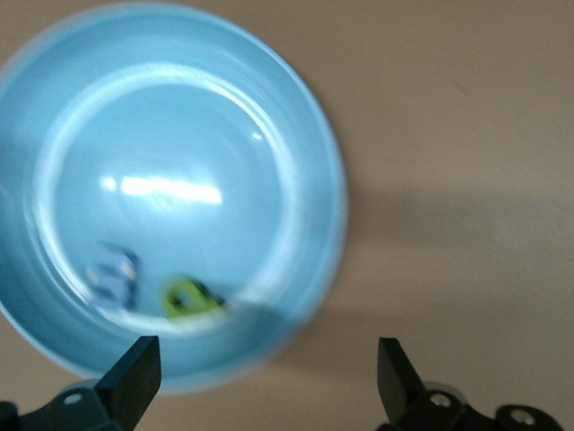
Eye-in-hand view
Operator: Along the viewing direction, how far away is point (116, 12)? No need to be exact. Write numbers in words.
Robot: seven inches
Operator: Now find how far point (430, 324) is from the blue plate near (164, 174). No need to be exact. Write numbers in words.
Robot: seven inches
Operator: Tell me if the blue plate near (164, 174) is beyond 20 inches from the camera. (yes/no)
Robot: no
Operator: Less than 5 inches from the camera: is that where point (242, 354) is? (yes/no)
Robot: no
Operator: In the actual world, point (242, 354) is how far from point (11, 37)? No need to be exact. Write numbers in words.
Robot: nine inches
Operator: For this image, is point (220, 81) less than 4.6 inches away from the camera? (yes/no)
Robot: no
Operator: depth from camera for point (11, 37)
No need to be exact. Write numbers in words.
Robot: nine inches
